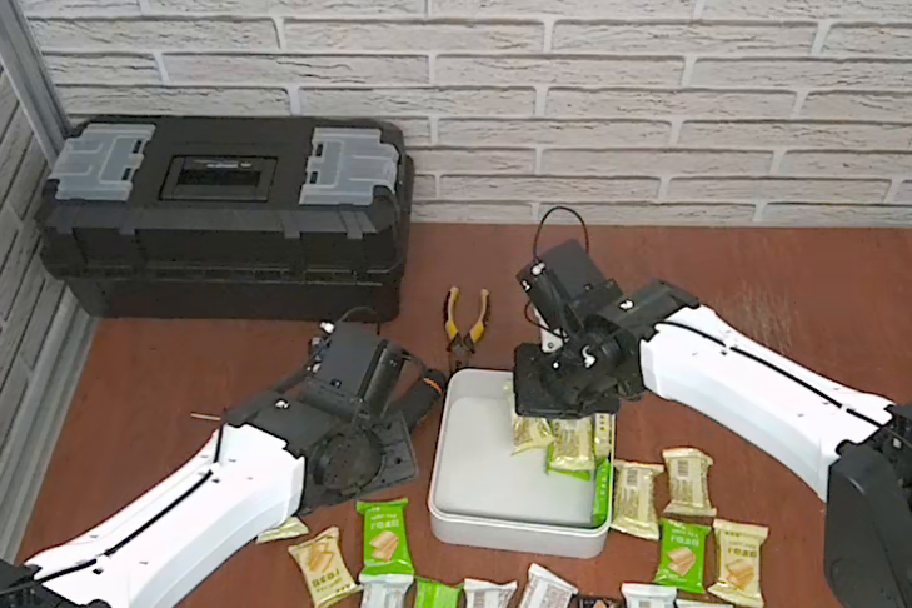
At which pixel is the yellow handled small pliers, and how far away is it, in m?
(459, 353), 1.092 m
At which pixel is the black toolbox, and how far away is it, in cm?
(267, 219), 100.7 cm
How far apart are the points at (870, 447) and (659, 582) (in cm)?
40.6
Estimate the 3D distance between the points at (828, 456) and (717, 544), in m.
0.416
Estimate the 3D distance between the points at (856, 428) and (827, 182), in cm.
73.0
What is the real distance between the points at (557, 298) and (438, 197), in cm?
50.1
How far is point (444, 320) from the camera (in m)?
1.112
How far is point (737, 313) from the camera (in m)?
1.145
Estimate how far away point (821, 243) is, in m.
1.231
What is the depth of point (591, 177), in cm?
121.1
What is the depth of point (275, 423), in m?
0.624
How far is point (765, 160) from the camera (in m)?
1.190
